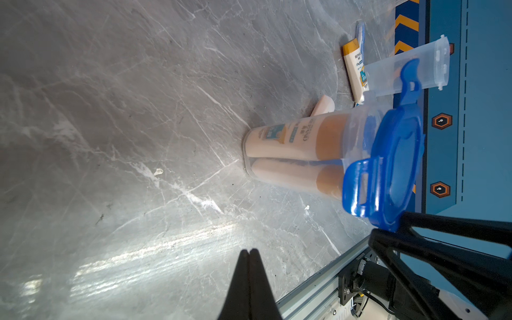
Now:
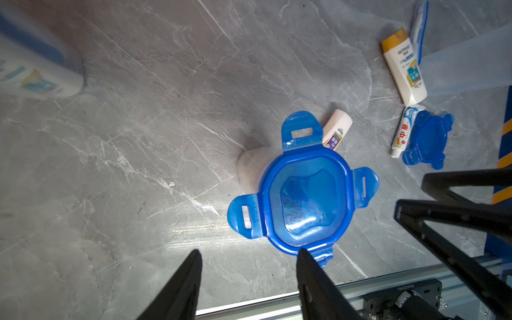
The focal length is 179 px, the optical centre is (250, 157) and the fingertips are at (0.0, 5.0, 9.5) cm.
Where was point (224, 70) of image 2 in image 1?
[228, 27]
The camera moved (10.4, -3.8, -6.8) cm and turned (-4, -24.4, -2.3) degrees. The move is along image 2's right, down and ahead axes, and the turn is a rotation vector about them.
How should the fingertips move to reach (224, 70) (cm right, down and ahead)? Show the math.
Match in image 1: (228, 27)
Lens distortion: small
Without the rotation = (228, 27) rotated by (4, 24.4, 2.3) degrees = (313, 1)
Shift in x = 313 - 224 = 89 px
Pixels from centre = 313 - 250 = 63 px
Depth = (focal length * move right - pixels from centre * move ahead) / shift = (179 * 10.4 - 63 * (-6.8)) / 89 = (1861.6 - (-428.4)) / 89 = 2290 / 89 = 25.7 cm
Right of the camera ≈ -3.7 cm
Down from the camera ≈ -11.6 cm
From the fingertips = (right, down, depth) - fingertips = (-3.7, -11.6, 25.7) - (0.0, 5.0, 9.5) = (-3.7, -16.6, 16.2) cm
Between the fingers? no
